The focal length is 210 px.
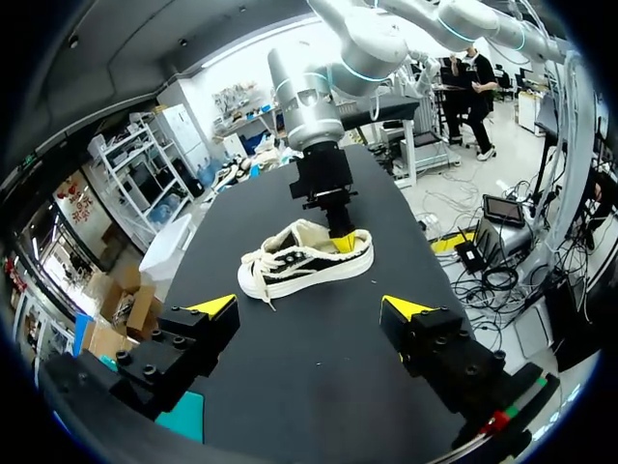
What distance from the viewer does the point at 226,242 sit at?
0.562m

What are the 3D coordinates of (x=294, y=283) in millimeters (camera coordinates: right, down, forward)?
(-28, 99, 349)

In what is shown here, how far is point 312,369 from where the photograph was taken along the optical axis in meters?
0.245

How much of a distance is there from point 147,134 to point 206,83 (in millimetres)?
1954

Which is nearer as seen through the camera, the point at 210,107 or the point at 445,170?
the point at 445,170

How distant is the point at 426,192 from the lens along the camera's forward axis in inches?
59.29

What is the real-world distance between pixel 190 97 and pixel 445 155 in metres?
4.827

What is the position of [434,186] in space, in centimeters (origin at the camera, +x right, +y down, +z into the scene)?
(107.5, -35.9, 152.9)

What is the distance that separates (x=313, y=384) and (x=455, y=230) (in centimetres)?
136.1

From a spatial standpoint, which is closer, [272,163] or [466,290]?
[466,290]

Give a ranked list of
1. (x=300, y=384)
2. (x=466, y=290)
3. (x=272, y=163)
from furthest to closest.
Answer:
(x=272, y=163) > (x=466, y=290) > (x=300, y=384)

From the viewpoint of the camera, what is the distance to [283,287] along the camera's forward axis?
350 mm

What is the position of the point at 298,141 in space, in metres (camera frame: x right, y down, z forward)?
(-0.019, -0.137, 0.307)

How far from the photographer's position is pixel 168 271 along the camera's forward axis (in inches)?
31.52

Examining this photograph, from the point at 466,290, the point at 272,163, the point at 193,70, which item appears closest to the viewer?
the point at 466,290

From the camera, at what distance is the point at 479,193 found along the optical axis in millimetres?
1270

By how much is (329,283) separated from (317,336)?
10.0cm

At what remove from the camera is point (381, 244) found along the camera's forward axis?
1.220ft

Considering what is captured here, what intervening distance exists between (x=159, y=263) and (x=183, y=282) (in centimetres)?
42.9

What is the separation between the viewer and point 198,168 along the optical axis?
3.534 m

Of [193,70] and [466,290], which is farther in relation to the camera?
[193,70]

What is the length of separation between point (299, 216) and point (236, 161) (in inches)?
53.52

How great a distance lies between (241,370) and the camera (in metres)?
0.268
